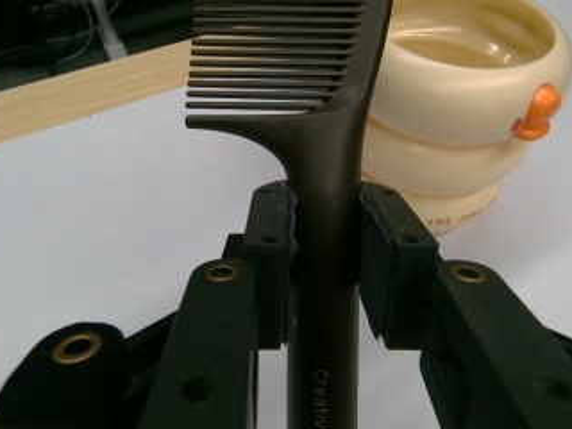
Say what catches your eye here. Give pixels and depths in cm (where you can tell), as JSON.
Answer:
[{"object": "cream ringed cup", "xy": [471, 108], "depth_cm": 14.2}, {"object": "dark comb", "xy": [324, 161]}]

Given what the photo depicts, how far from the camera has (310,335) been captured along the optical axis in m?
0.093

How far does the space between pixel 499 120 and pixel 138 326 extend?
0.177m

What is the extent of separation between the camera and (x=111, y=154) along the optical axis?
0.835 ft

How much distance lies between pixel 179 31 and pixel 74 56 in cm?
41.8

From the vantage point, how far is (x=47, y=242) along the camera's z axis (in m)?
0.211

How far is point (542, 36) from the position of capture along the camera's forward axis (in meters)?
0.165

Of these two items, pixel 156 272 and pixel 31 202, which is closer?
pixel 156 272

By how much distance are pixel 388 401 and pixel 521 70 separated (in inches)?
5.56

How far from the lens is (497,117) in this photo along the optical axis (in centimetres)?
14.3

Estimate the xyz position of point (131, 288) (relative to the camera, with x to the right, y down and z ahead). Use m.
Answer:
(-0.076, 0.037, 0.194)

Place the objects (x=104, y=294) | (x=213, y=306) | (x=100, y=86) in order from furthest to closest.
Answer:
(x=100, y=86) > (x=104, y=294) > (x=213, y=306)

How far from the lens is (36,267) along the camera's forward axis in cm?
20.2

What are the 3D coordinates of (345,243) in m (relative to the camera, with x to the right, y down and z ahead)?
(0.015, 0.007, 0.094)

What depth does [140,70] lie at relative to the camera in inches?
13.69

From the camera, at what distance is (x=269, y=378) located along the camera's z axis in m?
0.170

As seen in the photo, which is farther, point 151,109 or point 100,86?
point 100,86

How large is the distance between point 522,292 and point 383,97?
12.5cm
